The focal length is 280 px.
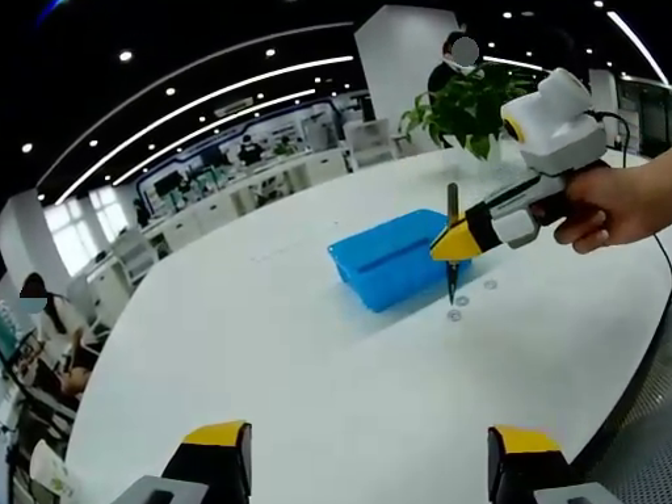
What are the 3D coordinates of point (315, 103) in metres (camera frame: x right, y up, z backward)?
(-0.491, 3.017, -5.021)

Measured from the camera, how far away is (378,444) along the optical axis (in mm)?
170

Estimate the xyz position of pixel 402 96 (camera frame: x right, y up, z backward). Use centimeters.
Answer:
(75.1, 199.3, -303.6)

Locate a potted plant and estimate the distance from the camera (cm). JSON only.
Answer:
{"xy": [469, 101], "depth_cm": 56.0}

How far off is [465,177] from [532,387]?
670 millimetres

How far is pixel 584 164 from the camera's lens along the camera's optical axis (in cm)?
13.4

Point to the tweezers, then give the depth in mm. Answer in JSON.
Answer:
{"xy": [452, 268], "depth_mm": 243}

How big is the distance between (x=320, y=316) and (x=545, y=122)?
1.025 ft

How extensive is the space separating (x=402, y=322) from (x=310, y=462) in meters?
0.173

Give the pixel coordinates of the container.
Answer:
(390, 260)

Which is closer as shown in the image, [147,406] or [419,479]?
[419,479]

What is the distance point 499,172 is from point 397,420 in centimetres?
77.5

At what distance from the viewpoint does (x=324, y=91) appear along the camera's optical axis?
194.46 inches

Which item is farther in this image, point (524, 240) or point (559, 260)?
point (559, 260)

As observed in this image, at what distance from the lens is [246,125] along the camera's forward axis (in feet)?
16.140

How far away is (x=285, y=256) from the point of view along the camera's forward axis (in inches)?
21.67

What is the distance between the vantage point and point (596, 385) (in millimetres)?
130

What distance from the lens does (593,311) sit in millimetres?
192

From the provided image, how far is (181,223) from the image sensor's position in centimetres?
248.8

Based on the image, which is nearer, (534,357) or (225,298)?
(534,357)
